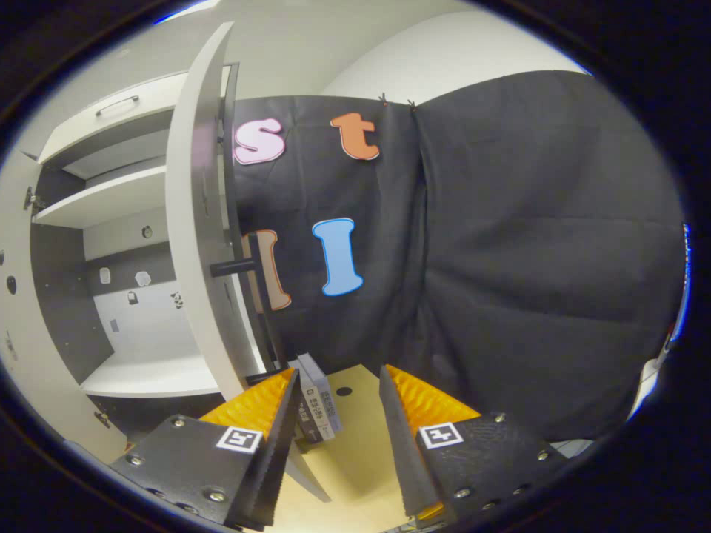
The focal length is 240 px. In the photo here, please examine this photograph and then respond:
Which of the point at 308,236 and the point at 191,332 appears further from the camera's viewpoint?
the point at 308,236

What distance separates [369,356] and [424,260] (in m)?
0.582

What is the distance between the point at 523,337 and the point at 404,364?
2.456 feet

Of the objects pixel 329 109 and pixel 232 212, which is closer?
pixel 232 212

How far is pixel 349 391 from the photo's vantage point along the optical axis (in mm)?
774

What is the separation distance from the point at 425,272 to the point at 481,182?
0.531 meters

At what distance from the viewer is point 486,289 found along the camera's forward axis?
0.815 metres

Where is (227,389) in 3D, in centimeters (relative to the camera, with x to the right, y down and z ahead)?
(-7.6, 8.4, 11.1)

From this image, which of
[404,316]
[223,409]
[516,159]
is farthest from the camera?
[404,316]

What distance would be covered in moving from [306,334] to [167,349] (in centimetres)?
54.4

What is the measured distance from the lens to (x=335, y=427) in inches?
20.83

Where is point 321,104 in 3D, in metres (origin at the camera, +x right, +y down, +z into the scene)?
(-0.134, -0.825, 0.827)

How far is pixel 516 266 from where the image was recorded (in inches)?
27.07

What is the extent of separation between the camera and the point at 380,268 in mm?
998

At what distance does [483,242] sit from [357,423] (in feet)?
2.705

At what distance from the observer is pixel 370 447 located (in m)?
0.465

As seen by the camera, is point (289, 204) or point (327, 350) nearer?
point (289, 204)

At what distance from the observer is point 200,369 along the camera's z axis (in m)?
0.411

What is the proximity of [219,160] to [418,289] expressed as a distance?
1.019 meters

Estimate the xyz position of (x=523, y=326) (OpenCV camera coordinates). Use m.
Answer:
(0.604, 0.235, 0.675)

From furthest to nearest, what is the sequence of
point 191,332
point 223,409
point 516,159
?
point 516,159
point 191,332
point 223,409

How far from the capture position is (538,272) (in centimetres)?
61.5

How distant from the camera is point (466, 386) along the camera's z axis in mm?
958
